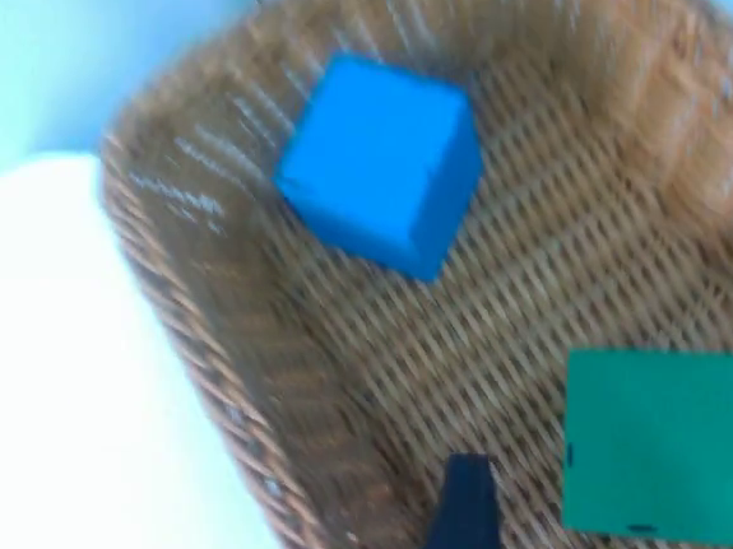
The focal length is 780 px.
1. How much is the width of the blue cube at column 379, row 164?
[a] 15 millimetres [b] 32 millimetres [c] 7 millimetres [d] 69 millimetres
[d]
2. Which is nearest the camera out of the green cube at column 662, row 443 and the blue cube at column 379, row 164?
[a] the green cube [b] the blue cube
[a]
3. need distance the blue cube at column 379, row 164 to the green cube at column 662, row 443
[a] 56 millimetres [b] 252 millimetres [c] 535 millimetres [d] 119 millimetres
[d]
